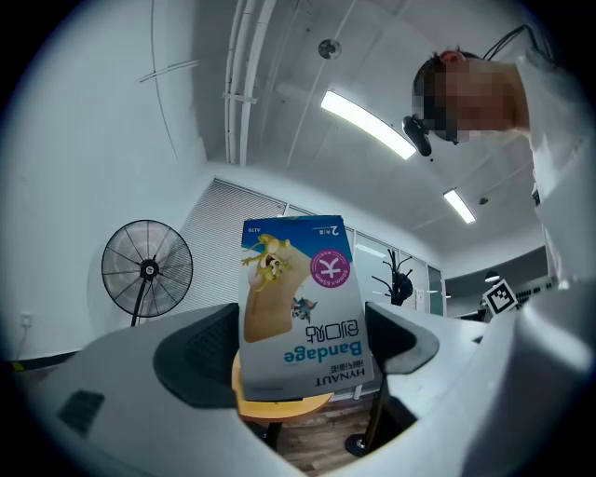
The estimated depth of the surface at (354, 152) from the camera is 82.6 inches.
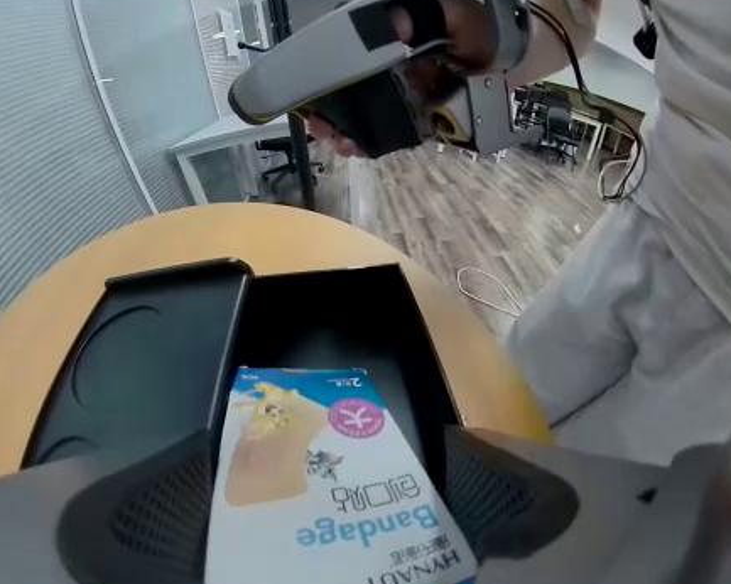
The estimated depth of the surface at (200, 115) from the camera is 51.1 inches.
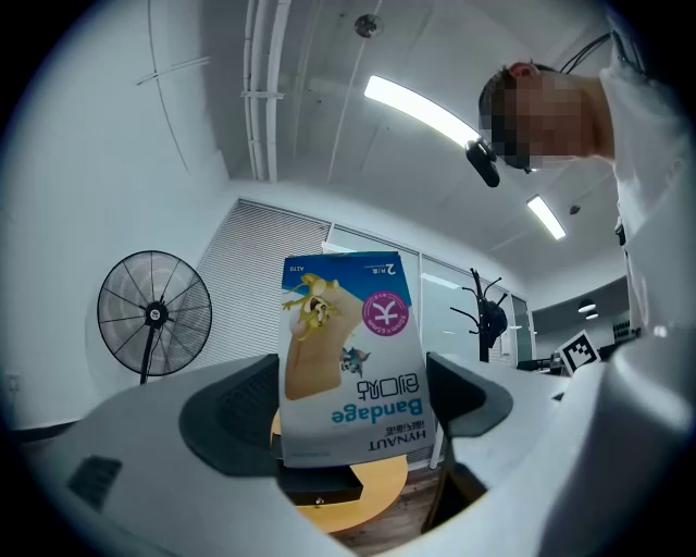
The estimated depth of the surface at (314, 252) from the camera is 60.2 inches.
